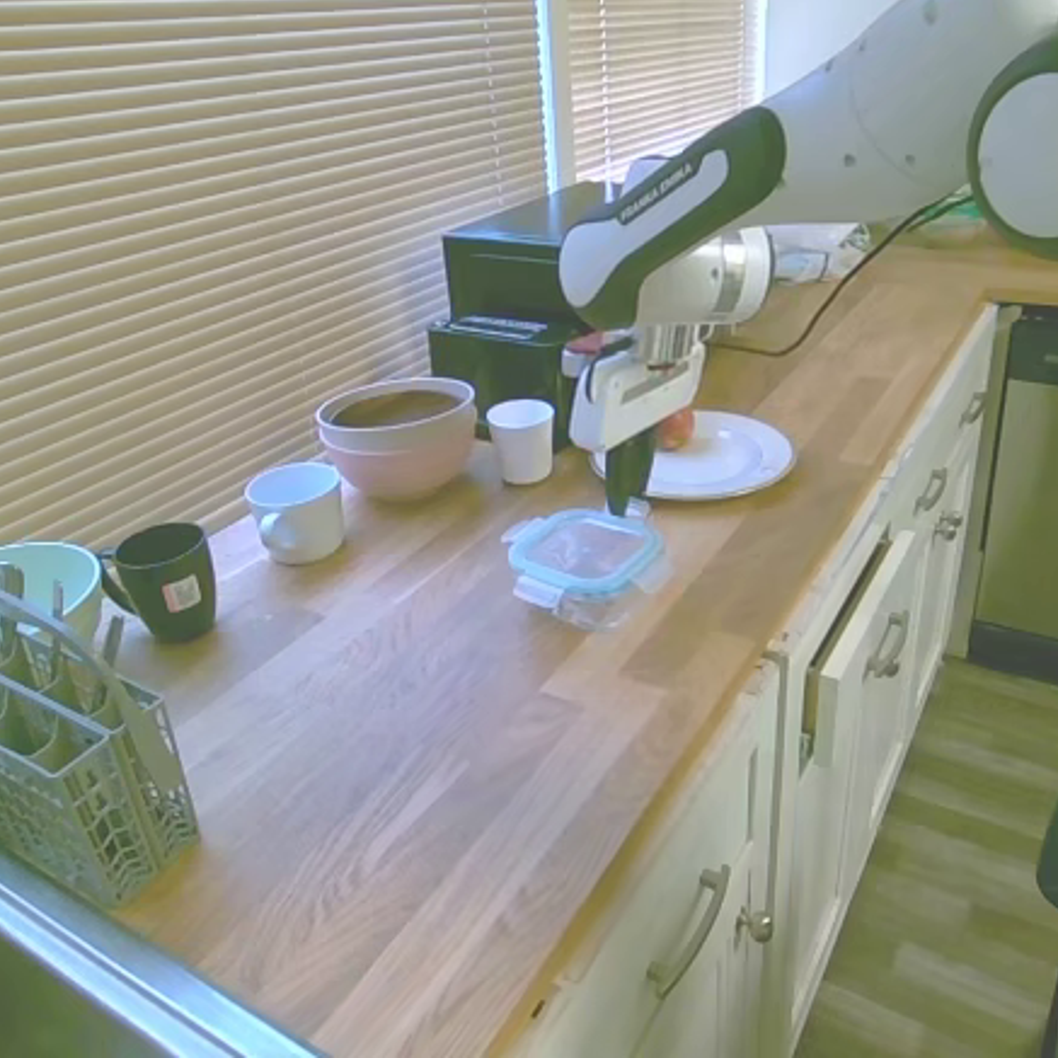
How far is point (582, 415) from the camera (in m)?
0.86
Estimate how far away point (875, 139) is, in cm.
54.7
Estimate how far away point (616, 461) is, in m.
0.95
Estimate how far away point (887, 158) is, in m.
0.55
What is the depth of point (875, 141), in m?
0.55
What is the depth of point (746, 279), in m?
0.77
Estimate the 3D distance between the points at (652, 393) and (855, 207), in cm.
35.2
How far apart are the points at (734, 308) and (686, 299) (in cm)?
5.0
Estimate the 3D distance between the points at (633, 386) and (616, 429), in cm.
4.4
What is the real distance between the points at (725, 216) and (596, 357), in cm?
24.1
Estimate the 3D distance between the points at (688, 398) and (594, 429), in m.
0.17
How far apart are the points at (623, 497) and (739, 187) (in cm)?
42.3
